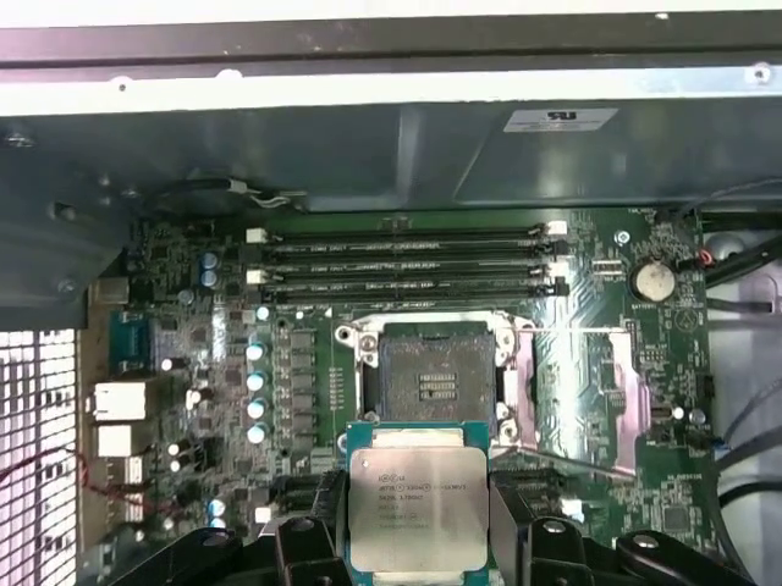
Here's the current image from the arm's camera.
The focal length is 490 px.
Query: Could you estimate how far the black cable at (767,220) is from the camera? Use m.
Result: Depth: 0.268 m.
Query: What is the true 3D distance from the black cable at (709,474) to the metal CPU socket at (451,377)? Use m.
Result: I'd say 0.134 m.
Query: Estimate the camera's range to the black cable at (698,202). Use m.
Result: It's about 0.231 m away.
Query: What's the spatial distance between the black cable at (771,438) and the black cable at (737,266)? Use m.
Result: The distance is about 0.100 m.
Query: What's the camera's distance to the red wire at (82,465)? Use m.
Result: Its depth is about 0.213 m.
